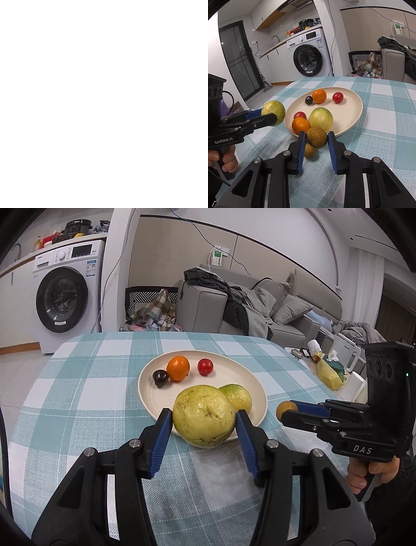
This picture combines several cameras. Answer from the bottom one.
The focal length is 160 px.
Q1. Give me the depth of the red tomato at 205,366. [inches] Return JSON.
A1. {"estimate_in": 11.1}

Q2. Find the true width of the red tomato at 205,366. [inches] Return JSON.
A2. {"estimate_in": 1.1}

Q3. Find the distance between the cream plate at 155,400 and the grey sofa at 287,333. [inches] Return JSON.
A3. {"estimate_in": 52.7}

Q4. Can you measure the yellow bag at 329,374 to the teal checked cloth at 86,390 in inches? Return JSON.
A4. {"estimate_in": 31.4}

